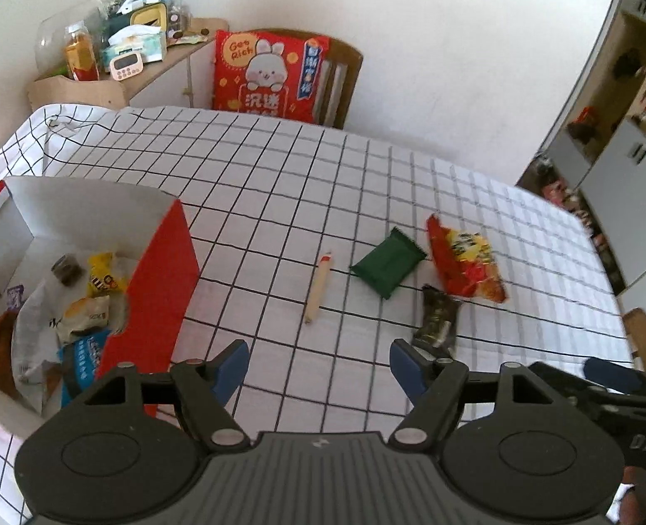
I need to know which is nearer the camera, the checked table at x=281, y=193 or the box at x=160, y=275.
Going with the box.

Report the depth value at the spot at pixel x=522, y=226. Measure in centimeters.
43.9 centimeters.

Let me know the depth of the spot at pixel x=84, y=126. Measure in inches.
Roughly 16.1 inches.

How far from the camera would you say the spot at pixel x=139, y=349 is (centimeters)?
About 18.7 centimeters.

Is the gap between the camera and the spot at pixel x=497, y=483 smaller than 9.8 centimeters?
yes

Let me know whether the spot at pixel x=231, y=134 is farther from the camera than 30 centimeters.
yes

